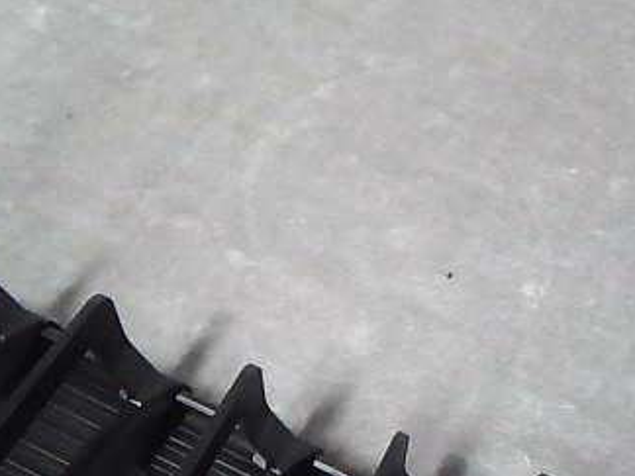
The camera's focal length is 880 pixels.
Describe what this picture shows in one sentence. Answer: A mostly bare, pale grey surface with faint lighter marks and a small dark speck fills the view, with a black ridged structure with pointed projections along the lower left edge.
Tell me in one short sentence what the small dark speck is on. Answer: The small dark speck is on the pale grey surface.
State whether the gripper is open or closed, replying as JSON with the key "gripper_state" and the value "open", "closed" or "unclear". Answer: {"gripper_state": "unclear"}
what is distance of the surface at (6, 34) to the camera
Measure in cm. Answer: approximately 52.6 centimetres
